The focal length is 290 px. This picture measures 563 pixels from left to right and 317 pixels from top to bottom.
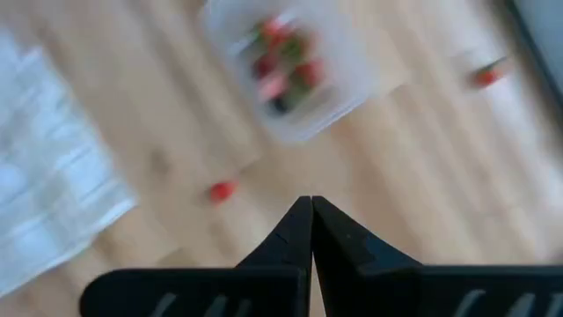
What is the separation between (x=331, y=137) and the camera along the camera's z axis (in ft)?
1.170

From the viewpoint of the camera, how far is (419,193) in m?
0.370

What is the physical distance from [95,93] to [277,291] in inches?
14.94

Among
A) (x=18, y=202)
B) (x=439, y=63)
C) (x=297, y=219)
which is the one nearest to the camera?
(x=297, y=219)

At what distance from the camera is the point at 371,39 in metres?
0.359

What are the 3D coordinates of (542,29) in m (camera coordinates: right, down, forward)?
(0.331, -0.169, 0.366)

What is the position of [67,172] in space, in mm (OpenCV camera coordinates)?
(-243, 14, 311)

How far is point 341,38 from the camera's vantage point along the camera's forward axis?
35.5 cm

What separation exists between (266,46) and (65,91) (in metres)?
0.237

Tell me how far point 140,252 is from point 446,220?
39.0cm

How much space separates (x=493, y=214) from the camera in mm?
381

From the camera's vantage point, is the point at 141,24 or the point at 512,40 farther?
the point at 512,40

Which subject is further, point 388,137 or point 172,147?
point 388,137

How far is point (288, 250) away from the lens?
0.210ft

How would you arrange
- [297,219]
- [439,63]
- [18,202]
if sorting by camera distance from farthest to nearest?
[439,63]
[18,202]
[297,219]

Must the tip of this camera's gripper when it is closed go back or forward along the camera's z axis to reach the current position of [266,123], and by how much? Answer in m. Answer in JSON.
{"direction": "forward", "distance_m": 0.239}

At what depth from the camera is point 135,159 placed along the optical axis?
0.334 meters

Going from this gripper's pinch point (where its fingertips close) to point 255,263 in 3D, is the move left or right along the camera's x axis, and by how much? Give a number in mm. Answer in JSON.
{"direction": "left", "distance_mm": 17}

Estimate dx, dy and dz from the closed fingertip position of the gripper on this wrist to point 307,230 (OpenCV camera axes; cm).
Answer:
(-0.5, 0.0, -3.4)

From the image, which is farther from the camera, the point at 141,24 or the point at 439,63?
the point at 439,63

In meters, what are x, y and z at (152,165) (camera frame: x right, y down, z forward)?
(-0.160, 0.008, 0.336)

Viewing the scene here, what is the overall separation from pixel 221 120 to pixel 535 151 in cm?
42.2

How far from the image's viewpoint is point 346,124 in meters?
0.358

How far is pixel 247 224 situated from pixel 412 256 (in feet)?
0.718

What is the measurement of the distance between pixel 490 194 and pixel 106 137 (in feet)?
1.623

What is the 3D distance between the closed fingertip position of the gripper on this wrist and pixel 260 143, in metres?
0.246

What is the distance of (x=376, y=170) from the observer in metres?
0.363
